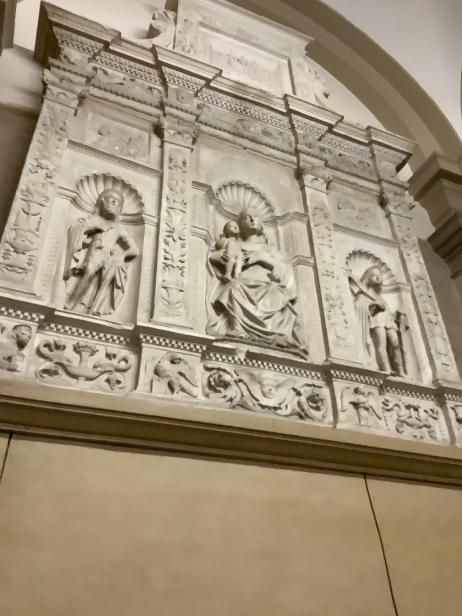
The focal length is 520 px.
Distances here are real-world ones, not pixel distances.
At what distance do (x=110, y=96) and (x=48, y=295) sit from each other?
49.2 inches

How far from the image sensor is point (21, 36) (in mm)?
2885

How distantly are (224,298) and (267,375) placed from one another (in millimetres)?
388

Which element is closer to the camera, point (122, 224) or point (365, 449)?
point (365, 449)

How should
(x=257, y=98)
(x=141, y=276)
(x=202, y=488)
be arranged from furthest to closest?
(x=257, y=98) > (x=141, y=276) > (x=202, y=488)

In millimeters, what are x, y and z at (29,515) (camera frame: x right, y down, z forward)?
(-537, 551, 1377)

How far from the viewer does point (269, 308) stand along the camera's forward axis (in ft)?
7.34

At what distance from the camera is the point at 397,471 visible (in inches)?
75.6

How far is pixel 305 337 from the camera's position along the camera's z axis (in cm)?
222

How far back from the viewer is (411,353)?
248 cm

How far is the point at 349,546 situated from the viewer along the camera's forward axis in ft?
5.59

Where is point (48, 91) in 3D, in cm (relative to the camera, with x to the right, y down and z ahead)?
(-84, -98, 237)

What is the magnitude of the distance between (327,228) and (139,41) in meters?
1.44

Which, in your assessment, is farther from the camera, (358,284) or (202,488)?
(358,284)

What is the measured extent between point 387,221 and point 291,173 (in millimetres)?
623

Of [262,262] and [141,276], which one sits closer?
[141,276]

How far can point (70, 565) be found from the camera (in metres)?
1.35

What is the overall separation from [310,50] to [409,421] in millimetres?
3140

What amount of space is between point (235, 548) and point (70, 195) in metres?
1.49

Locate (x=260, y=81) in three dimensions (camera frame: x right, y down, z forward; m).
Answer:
(0.17, -1.39, 3.23)

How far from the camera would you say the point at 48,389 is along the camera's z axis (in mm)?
1520

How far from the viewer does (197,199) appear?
8.07ft

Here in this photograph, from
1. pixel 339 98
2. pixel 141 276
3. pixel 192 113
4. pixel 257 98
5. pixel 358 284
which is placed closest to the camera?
pixel 141 276
